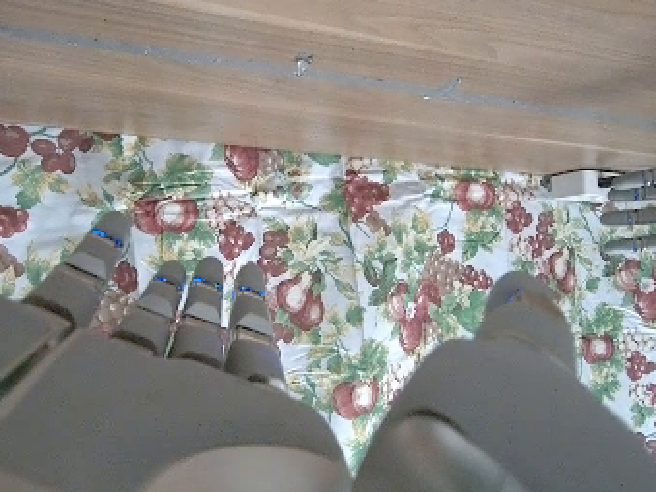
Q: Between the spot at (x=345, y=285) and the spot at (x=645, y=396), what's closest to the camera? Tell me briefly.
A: The spot at (x=345, y=285) is closer to the camera.
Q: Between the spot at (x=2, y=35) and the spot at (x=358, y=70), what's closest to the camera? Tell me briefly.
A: The spot at (x=2, y=35) is closer to the camera.
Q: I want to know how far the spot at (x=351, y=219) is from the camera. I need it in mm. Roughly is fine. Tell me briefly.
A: That's 741 mm.
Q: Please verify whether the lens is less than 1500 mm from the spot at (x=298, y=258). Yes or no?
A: yes
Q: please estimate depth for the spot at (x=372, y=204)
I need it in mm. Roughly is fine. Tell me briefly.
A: Approximately 756 mm.
